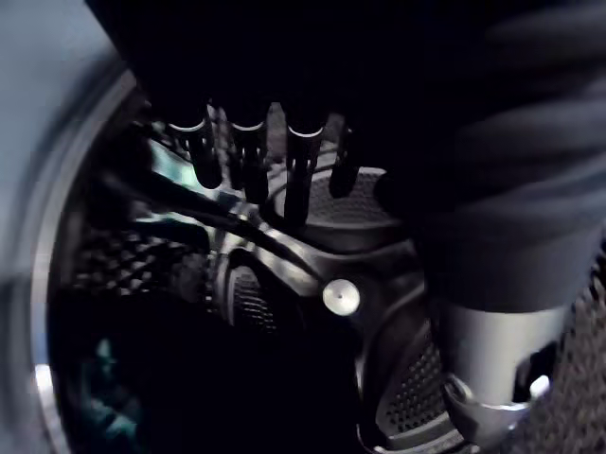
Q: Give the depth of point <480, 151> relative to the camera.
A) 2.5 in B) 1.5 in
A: A)
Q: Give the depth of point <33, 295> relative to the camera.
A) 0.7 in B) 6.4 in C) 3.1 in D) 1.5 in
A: B)
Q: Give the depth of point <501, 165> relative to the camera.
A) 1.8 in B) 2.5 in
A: B)
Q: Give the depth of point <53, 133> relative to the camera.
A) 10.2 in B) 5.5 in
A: B)
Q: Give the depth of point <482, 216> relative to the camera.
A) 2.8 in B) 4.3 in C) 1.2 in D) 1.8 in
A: A)
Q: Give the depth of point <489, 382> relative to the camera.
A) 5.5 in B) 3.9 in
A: B)
